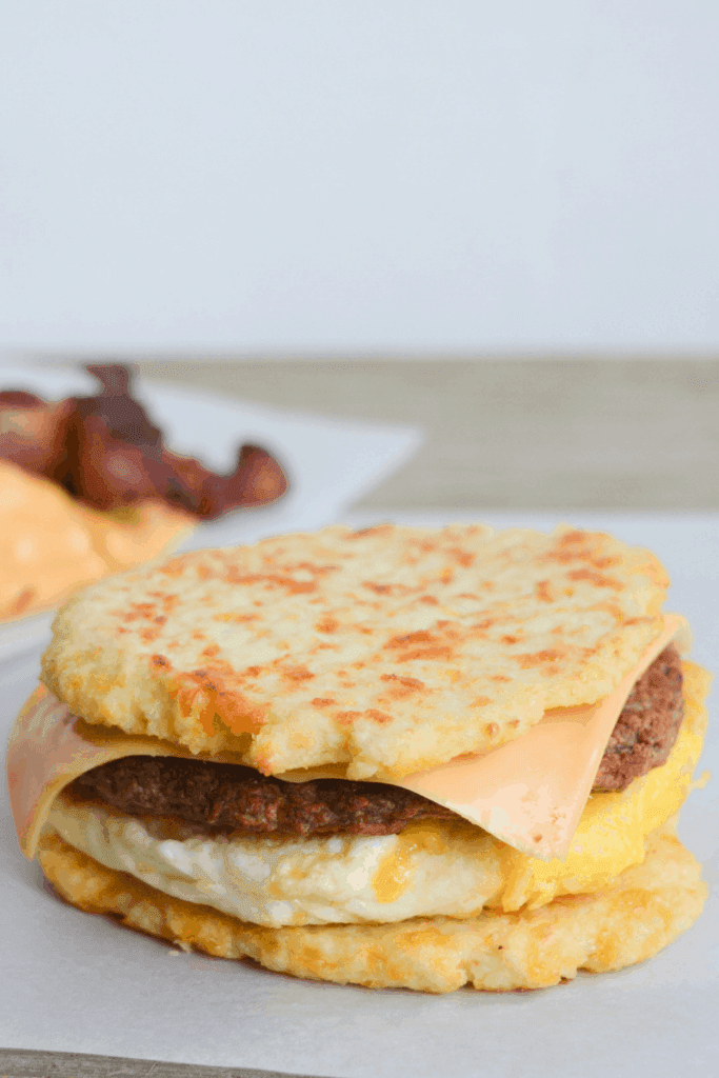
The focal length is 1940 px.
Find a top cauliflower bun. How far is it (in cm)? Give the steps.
Location: (357, 641)
Endpoints: (42, 676), (659, 616)
Size in pixels = √((659 − 42)² + (676 − 616)²) = 620 px
Real size ≈ 10.3 cm
Depth = focal length × real size / size in pixels = 1940 × 10.3 / 620 = 32.2 cm
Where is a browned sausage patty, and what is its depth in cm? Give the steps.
Location: (351, 798)
Endpoints: (75, 794), (678, 729)
Size in pixels = √((678 − 75)² + (794 − 729)²) = 606 px
Real size ≈ 9.6 cm
Depth = focal length × real size / size in pixels = 1940 × 9.6 / 606 = 30.7 cm
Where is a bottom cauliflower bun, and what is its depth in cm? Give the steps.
Location: (404, 890)
Endpoints: (59, 890), (701, 884)
Size in pixels = √((701 − 59)² + (890 − 884)²) = 642 px
Real size ≈ 10.1 cm
Depth = focal length × real size / size in pixels = 1940 × 10.1 / 642 = 30.5 cm
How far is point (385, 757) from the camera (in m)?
0.286
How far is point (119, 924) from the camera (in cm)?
32.3
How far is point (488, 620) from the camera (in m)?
0.332
